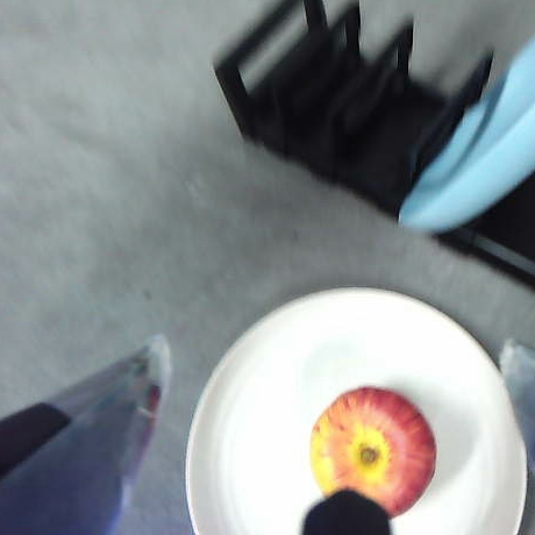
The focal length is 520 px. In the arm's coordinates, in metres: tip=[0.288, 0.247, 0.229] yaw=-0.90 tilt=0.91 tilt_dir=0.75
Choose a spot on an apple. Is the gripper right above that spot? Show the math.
Apple: pixel (372, 448)
Spot straight below the gripper: (363, 462)
Error right in the picture ≈ 0.005 m
Error up in the picture ≈ 0.006 m
Picture right, in the arm's axes = (cos(yaw), sin(yaw)) = (cos(-0.90), sin(-0.90)) = (0.622, -0.783)
Picture up, in the arm's axes = (-sin(yaw), cos(yaw)) = (0.783, 0.622)
Move = error right × picture right + error up × picture up = 0.005 × (0.622, -0.783) + 0.006 × (0.783, 0.622) = (0.008, 0.000) m
Target = tip + move = (0.288, 0.247) + (0.008, 0.000) = (0.296, 0.247) m
Distance to move = √(0.008² + 0.000²) = 0.008 m
Lined up (within 0.02 m)? 0.008 < 0.02, so yes
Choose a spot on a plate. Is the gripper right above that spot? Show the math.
Plate: pixel (261, 432)
Spot straight below the gripper: (363, 462)
Error right in the picture ≈ -0.068 m
Error up in the picture ≈ 0.027 m
Picture right, in the arm's axes = (cos(yaw), sin(yaw)) = (cos(-0.90), sin(-0.90)) = (0.622, -0.783)
Picture up, in the arm's axes = (-sin(yaw), cos(yaw)) = (0.783, 0.622)
Move = error right × picture right + error up × picture up = -0.068 × (0.622, -0.783) + 0.027 × (0.783, 0.622) = (-0.021, 0.070) m
Target = tip + move = (0.288, 0.247) + (-0.021, 0.070) = (0.267, 0.317) m
Distance to move = √((-0.021)² + 0.070²) = 0.073 m
Lined up (within 0.02 m)? 0.073 ≥ 0.02, so no
